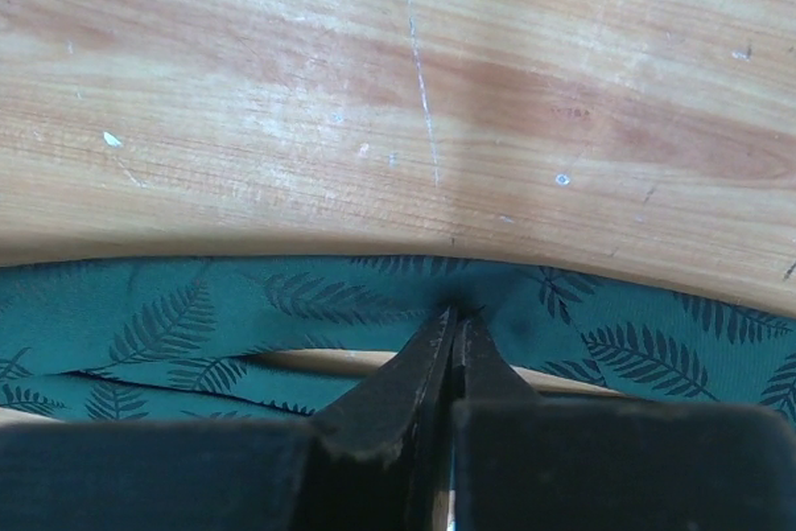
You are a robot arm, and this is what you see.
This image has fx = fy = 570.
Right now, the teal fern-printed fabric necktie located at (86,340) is 9.8 centimetres from the gripper tips.
